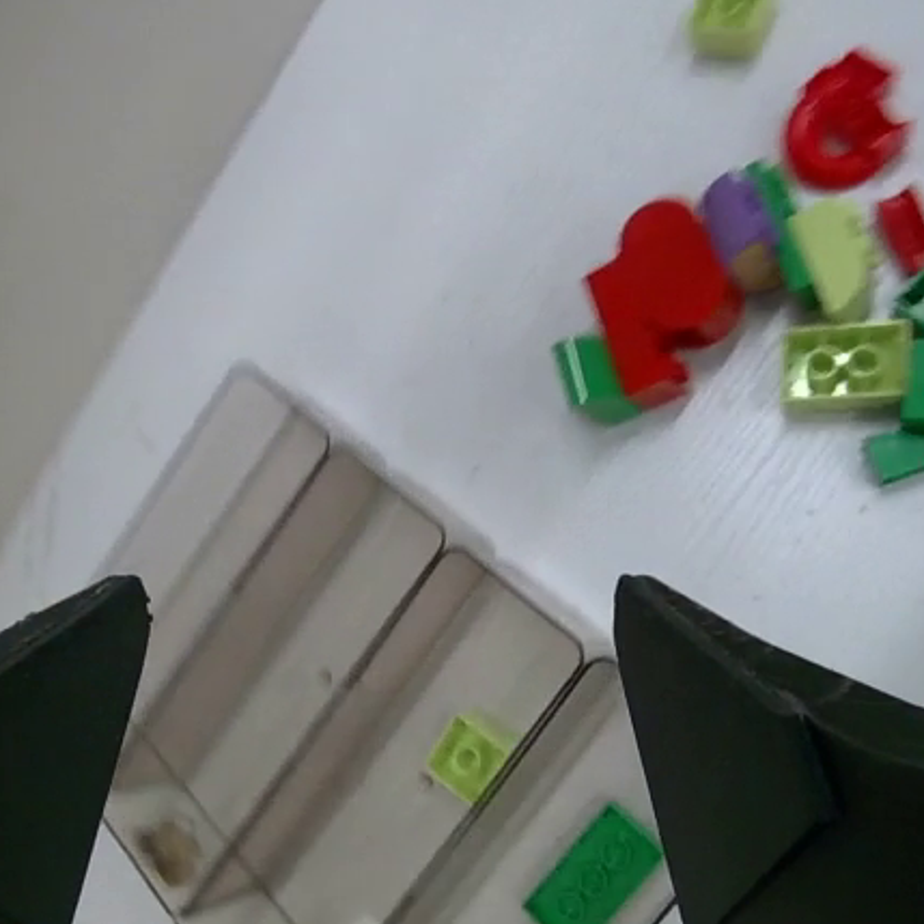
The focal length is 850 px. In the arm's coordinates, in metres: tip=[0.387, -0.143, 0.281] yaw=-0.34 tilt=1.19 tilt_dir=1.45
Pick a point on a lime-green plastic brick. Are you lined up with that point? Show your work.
Lime-green plastic brick: at (838, 367)
Going straight down, the gripper lands at: (670, 664)
Gap right in the image ~ 0.082 m
Gap up in the image ~ 0.119 m
Image right, in the arm's axes = (cos(yaw), sin(yaw)) = (cos(-0.34), sin(-0.34)) = (0.943, -0.333)
Image up, in the arm's axes = (-sin(yaw), cos(yaw)) = (0.333, 0.943)
Move = gap right * image right + gap up * image up = 0.082 * (0.943, -0.333) + 0.119 * (0.333, 0.943) = (0.117, 0.085) m
New position = tip + move = (0.387, -0.143) + (0.117, 0.085) = (0.504, -0.058) m
Length of the move = sqrt(0.117**2 + 0.085**2) = 0.145 m
Lined up (within 0.02 m)? 0.145 >= 0.02, so no
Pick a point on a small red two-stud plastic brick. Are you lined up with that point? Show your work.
Small red two-stud plastic brick: at (901, 216)
Going straight down, the gripper lands at: (670, 664)
Gap right in the image ~ 0.114 m
Gap up in the image ~ 0.181 m
Image right, in the arm's axes = (cos(yaw), sin(yaw)) = (cos(-0.34), sin(-0.34)) = (0.943, -0.333)
Image up, in the arm's axes = (-sin(yaw), cos(yaw)) = (0.333, 0.943)
Move = gap right * image right + gap up * image up = 0.114 * (0.943, -0.333) + 0.181 * (0.333, 0.943) = (0.168, 0.133) m
New position = tip + move = (0.387, -0.143) + (0.168, 0.133) = (0.555, -0.010) m
Length of the move = sqrt(0.168**2 + 0.133**2) = 0.214 m
Lined up (within 0.02 m)? 0.214 >= 0.02, so no
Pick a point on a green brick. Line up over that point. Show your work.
Green brick: at (584, 360)
Going straight down, the gripper lands at: (670, 664)
Gap right in the image ~ -0.018 m
Gap up in the image ~ 0.131 m
Image right, in the arm's axes = (cos(yaw), sin(yaw)) = (cos(-0.34), sin(-0.34)) = (0.943, -0.333)
Image up, in the arm's axes = (-sin(yaw), cos(yaw)) = (0.333, 0.943)
Move = gap right * image right + gap up * image up = -0.018 * (0.943, -0.333) + 0.131 * (0.333, 0.943) = (0.027, 0.130) m
New position = tip + move = (0.387, -0.143) + (0.027, 0.130) = (0.414, -0.013) m
Length of the move = sqrt(0.027**2 + 0.130**2) = 0.133 m
Already lined up (within 0.02 m)? 0.133 >= 0.02, so no
